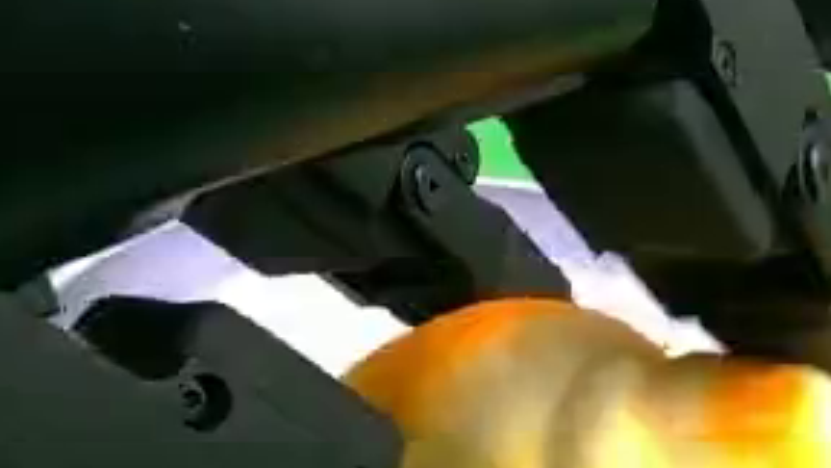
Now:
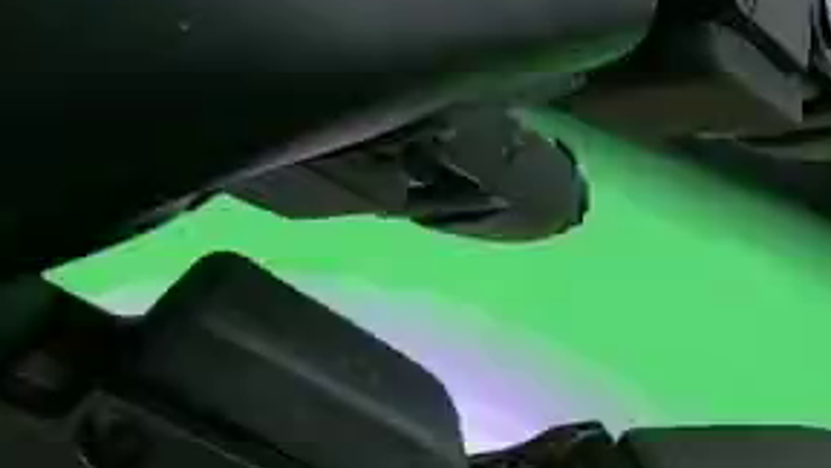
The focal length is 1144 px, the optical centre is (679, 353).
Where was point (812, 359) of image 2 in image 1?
out of view
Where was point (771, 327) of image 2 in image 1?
out of view
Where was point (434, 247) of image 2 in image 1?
hidden
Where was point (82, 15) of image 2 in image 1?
on the gripper
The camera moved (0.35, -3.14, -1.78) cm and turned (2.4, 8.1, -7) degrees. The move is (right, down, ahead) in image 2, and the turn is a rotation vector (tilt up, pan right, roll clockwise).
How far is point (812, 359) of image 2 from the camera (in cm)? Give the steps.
In image 1: out of view, so can't triangulate
Estimated depth ≈ 45.2 cm
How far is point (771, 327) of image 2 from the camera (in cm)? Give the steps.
In image 1: out of view, so can't triangulate
Estimated depth ≈ 45.7 cm
